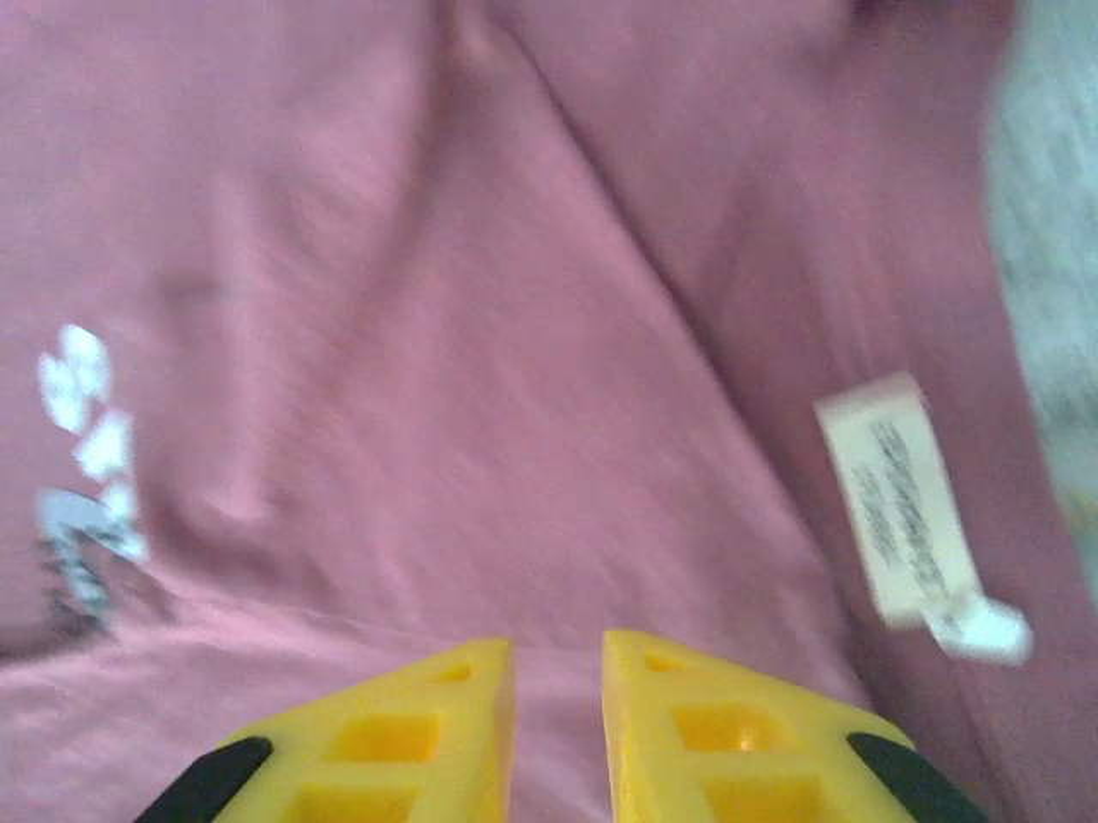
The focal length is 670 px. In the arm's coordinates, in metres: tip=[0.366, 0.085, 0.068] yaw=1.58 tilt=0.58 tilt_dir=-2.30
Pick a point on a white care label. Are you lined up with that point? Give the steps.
White care label: at (901, 498)
Where the gripper would land: (664, 566)
Error right in the image ≈ 0.044 m
Error up in the image ≈ 0.017 m
Image right, in the arm's axes = (cos(yaw), sin(yaw)) = (cos(1.58), sin(1.58)) = (-0.009, 1.000)
Image up, in the arm's axes = (-sin(yaw), cos(yaw)) = (-1.000, -0.009)
Move = error right * image right + error up * image up = 0.044 * (-0.009, 1.000) + 0.017 * (-1.000, -0.009) = (-0.017, 0.044) m
New position = tip + move = (0.366, 0.085) + (-0.017, 0.044) = (0.349, 0.129) m
Distance to move = sqrt((-0.017)^2 + 0.044^2) = 0.047 m
Lined up (within 0.02 m)? 0.047 >= 0.02, so no
